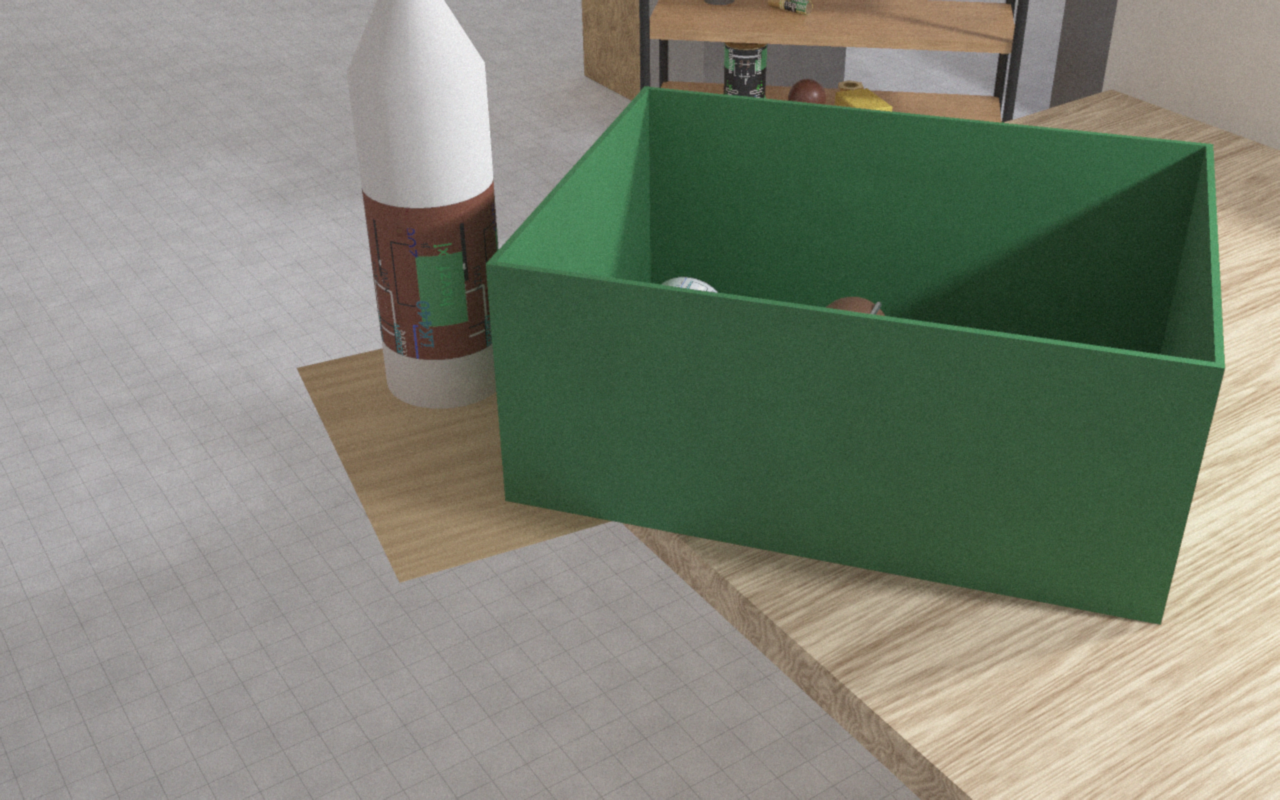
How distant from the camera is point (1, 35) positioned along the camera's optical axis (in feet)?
11.902

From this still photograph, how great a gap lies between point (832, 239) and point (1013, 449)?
0.336m

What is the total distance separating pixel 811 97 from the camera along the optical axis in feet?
7.139

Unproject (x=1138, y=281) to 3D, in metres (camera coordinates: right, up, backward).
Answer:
(0.356, 0.085, -0.999)

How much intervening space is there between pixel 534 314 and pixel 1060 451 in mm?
303

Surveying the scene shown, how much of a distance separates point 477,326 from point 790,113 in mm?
276

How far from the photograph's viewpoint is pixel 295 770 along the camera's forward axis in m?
1.511

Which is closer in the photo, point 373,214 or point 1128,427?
point 1128,427

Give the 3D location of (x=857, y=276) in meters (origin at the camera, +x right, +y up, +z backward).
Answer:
(0.166, 0.094, -1.066)

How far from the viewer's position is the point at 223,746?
1.542 m

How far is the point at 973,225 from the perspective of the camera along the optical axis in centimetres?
101.6

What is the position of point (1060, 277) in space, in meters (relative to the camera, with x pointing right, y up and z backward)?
(0.305, 0.089, -1.016)

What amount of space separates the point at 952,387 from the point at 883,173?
1.010ft

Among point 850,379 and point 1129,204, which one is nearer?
point 850,379

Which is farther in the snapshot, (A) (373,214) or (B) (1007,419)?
(A) (373,214)

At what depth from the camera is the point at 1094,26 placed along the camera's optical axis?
6.949 feet

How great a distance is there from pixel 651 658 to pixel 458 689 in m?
0.228

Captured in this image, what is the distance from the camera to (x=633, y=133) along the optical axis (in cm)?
102.0

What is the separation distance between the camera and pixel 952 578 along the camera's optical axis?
819 millimetres

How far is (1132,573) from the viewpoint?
30.65 inches

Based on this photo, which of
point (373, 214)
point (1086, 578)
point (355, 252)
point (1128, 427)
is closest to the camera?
point (1128, 427)

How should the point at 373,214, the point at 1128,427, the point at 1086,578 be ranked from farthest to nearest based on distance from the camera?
the point at 373,214
the point at 1086,578
the point at 1128,427

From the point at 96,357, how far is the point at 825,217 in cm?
157.3
